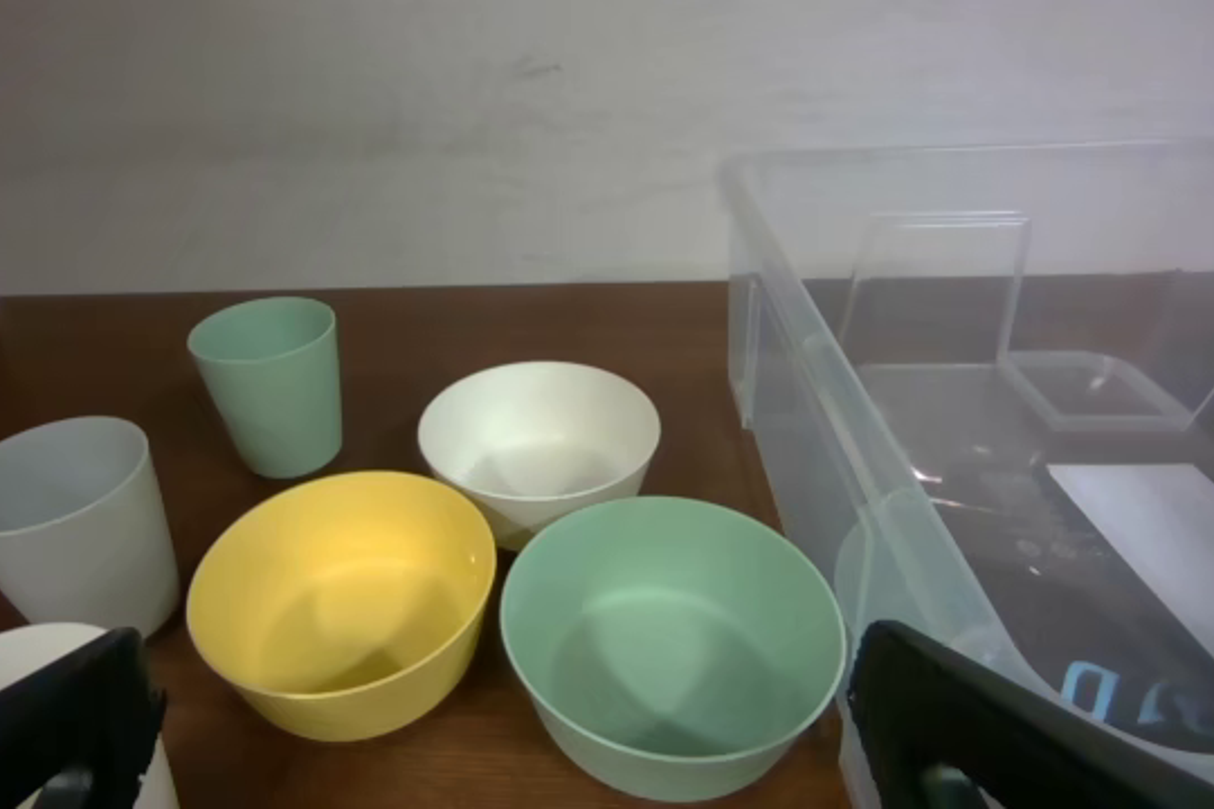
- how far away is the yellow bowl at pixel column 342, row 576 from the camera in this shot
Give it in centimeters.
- 31.4 cm
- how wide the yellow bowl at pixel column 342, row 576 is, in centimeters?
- 10.5 cm
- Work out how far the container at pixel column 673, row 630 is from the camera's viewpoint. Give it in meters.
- 0.306 m
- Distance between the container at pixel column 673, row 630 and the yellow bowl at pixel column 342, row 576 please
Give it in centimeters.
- 14.2 cm
